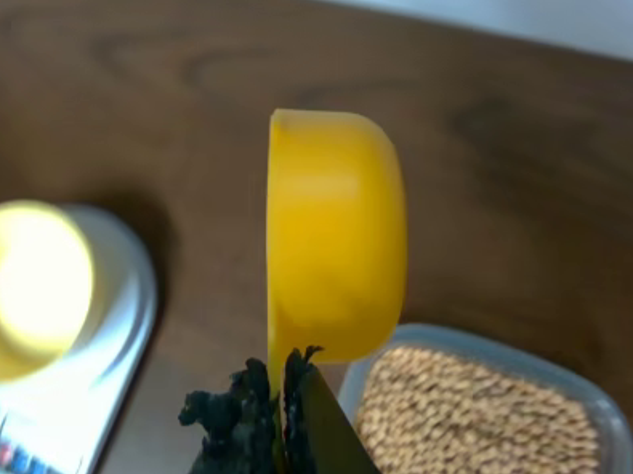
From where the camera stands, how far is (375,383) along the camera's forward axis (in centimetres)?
33.9

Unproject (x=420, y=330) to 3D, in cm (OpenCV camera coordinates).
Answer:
(6.3, 5.8, 33.0)

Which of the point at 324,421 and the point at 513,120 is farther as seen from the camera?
the point at 513,120

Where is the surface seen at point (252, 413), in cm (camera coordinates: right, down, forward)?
(-1.0, 2.6, 7.6)

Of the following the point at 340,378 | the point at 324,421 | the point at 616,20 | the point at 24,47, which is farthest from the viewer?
the point at 24,47

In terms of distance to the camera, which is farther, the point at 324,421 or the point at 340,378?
the point at 340,378

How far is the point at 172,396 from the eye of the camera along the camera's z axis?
1.254 ft

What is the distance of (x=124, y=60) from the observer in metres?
0.463

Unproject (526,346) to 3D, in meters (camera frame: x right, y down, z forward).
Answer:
(0.150, 0.079, 0.393)

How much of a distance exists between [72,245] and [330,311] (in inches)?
11.27

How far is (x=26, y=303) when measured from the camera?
358 mm

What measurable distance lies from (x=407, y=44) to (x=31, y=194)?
356mm

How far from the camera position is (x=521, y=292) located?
0.405 m

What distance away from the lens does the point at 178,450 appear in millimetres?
372

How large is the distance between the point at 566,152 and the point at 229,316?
0.980 ft

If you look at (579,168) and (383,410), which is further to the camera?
(579,168)

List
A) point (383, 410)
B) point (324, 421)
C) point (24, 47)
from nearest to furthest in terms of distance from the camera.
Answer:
point (324, 421) → point (383, 410) → point (24, 47)

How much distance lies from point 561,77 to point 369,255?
423mm

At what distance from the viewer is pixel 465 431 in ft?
1.061

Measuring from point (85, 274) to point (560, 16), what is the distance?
0.418 meters

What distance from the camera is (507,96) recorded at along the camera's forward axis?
0.451 metres

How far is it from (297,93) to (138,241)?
186mm

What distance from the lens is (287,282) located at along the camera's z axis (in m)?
0.105
